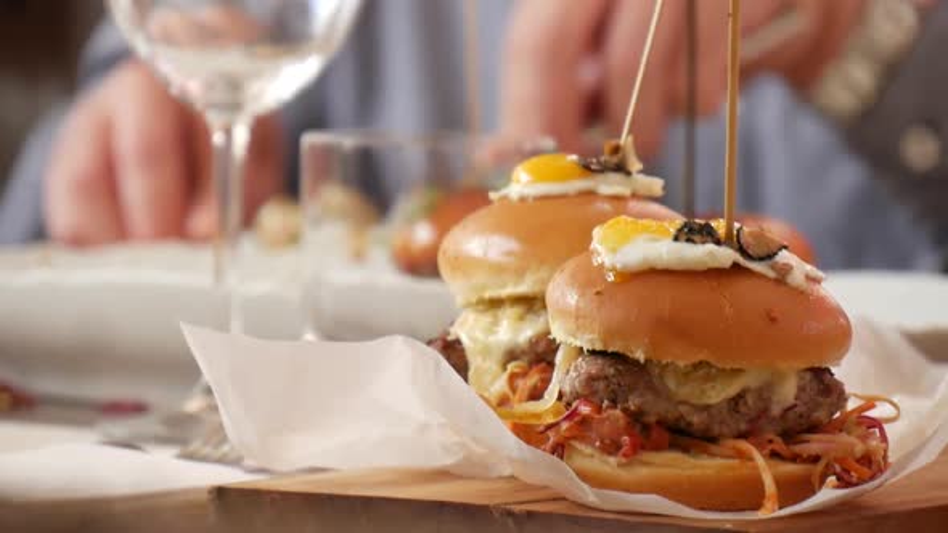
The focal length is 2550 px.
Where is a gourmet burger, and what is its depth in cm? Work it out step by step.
Pixel: (701, 371)
Edges: (547, 301), (887, 455)
Size in pixels = √((887 − 547)² + (455 − 301)²) = 373 px
Real size ≈ 9.6 cm
Depth = focal length × real size ÷ size in pixels = 2550 × 9.6 ÷ 373 = 65.6 cm
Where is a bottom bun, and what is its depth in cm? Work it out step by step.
Pixel: (696, 479)
Edges: (564, 459), (815, 488)
Size in pixels = √((815 − 564)² + (488 − 459)²) = 253 px
Real size ≈ 6.4 cm
Depth = focal length × real size ÷ size in pixels = 2550 × 6.4 ÷ 253 = 64.5 cm
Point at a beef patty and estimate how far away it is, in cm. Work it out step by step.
Pixel: (701, 418)
Edges: (563, 386), (836, 411)
Size in pixels = √((836 − 563)² + (411 − 386)²) = 274 px
Real size ≈ 7.0 cm
Depth = focal length × real size ÷ size in pixels = 2550 × 7.0 ÷ 274 = 65.1 cm
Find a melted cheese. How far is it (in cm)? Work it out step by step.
Pixel: (723, 382)
Edges: (653, 374), (796, 387)
Size in pixels = √((796 − 653)² + (387 − 374)²) = 144 px
Real size ≈ 3.7 cm
Depth = focal length × real size ÷ size in pixels = 2550 × 3.7 ÷ 144 = 65.5 cm
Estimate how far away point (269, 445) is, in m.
0.699
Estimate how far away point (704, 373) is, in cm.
65.4
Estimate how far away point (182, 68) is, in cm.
91.9
